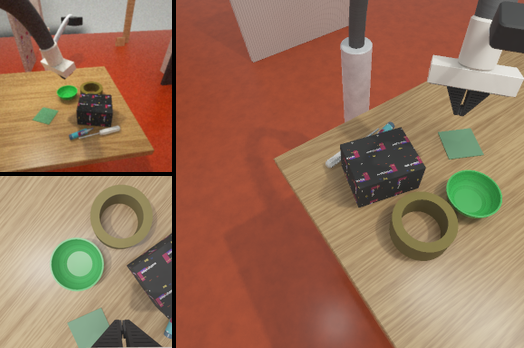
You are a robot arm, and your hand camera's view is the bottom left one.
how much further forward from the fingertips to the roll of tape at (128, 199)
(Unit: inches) Looks like 7.1 inches.
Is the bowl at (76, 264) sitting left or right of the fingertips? Easy: left.
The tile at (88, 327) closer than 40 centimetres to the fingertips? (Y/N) Y
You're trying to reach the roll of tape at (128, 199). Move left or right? Going by the photo, right.
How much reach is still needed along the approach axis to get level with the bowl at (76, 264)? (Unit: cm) About 16.3 centimetres along the axis.
